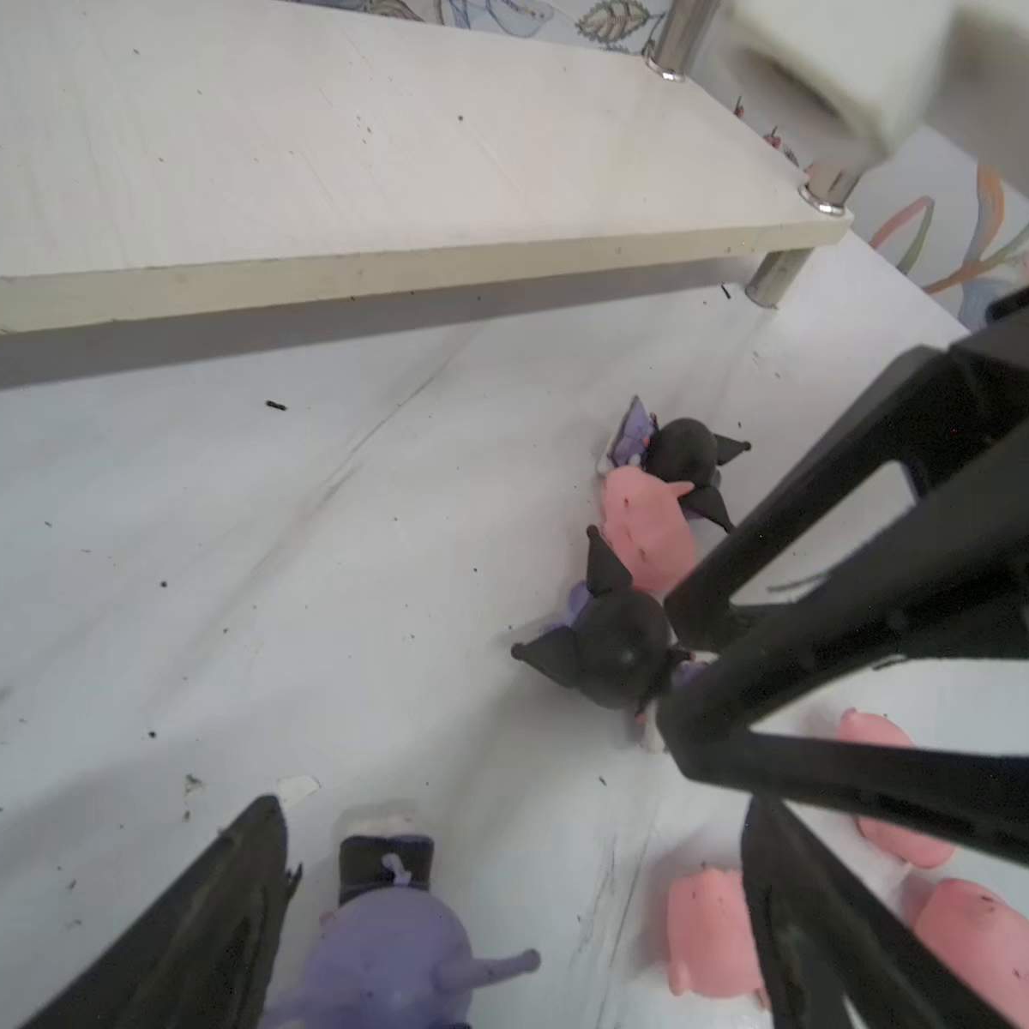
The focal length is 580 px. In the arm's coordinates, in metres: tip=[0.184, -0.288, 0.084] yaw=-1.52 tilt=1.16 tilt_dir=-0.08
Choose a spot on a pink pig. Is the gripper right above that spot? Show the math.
Pink pig: at (973, 930)
Going straight down, the gripper lands at: (434, 893)
Offset right in the image: about 0.155 m
Offset up in the image: about -0.007 m
Image right, in the arm's axes = (cos(yaw), sin(yaw)) = (cos(-1.52), sin(-1.52)) = (0.051, -0.999)
Image up, in the arm's axes = (-sin(yaw), cos(yaw)) = (0.999, 0.051)
Move = offset right * image right + offset up * image up = 0.155 * (0.051, -0.999) + (-0.007) * (0.999, 0.051) = (0.001, -0.155) m
Goal = tip + move = (0.184, -0.288) + (0.001, -0.155) = (0.185, -0.443) m
Length of the move = sqrt(0.001^2 + (-0.155)^2) = 0.155 m
Lined up (within 0.02 m)? 0.155 >= 0.02, so no
